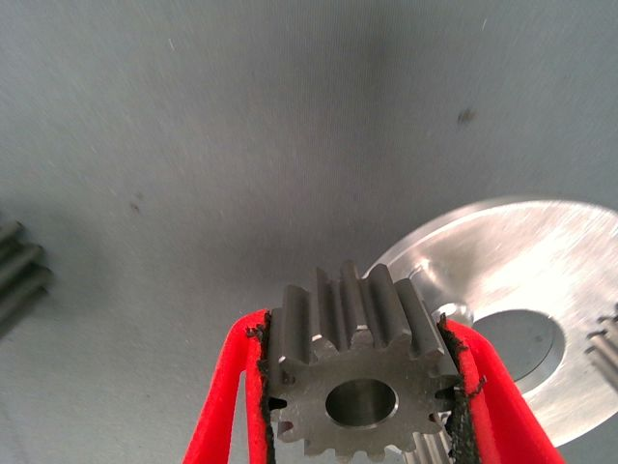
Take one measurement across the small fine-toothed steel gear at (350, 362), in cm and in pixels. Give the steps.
Physical size: about 3.9 cm
Opposite edges: (268, 362), (452, 362)
Size in pixels = 452 - 268 = 184 px
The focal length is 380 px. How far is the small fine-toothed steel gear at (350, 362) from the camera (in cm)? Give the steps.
Distance = focal length * physical size / size in pixels = 380 * 3.9 / 184 = 8.1 cm
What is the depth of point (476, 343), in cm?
8.2
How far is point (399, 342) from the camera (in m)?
0.073
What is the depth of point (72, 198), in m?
0.129
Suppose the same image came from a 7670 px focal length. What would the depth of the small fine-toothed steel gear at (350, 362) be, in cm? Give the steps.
Distance = focal length * physical size / size in pixels = 7670 * 3.9 / 184 = 162.6 cm
